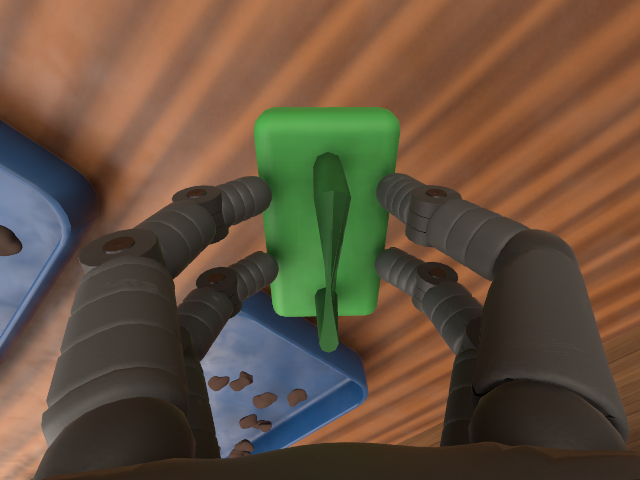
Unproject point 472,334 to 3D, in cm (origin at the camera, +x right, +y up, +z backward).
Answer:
(4.8, -3.0, -9.7)

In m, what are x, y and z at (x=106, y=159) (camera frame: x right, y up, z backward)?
(-0.174, 0.066, -0.251)

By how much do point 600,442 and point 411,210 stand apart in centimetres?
7.5

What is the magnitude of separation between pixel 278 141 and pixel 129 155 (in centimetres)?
19.3

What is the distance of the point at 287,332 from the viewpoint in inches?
12.13

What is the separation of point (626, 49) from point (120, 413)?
34.3 centimetres

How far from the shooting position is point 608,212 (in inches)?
11.39

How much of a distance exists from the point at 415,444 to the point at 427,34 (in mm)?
2491

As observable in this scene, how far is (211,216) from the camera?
101 mm

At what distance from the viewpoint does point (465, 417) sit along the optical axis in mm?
77

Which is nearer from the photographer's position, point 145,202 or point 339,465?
point 339,465

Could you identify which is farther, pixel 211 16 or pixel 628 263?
pixel 628 263

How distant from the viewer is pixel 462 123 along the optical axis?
244 mm

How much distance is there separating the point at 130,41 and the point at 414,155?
0.223 m

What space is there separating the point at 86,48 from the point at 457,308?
28.0 cm

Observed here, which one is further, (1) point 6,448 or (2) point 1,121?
(1) point 6,448

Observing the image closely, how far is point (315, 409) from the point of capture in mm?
414

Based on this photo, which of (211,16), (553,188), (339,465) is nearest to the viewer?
(339,465)

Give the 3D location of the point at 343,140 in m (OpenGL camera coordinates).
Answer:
(0.009, 0.039, -0.120)

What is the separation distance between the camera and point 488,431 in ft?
0.140

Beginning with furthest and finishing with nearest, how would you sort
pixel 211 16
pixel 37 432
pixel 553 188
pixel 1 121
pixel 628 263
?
1. pixel 37 432
2. pixel 628 263
3. pixel 553 188
4. pixel 1 121
5. pixel 211 16

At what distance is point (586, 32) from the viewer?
0.214 metres

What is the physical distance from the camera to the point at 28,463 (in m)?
0.512
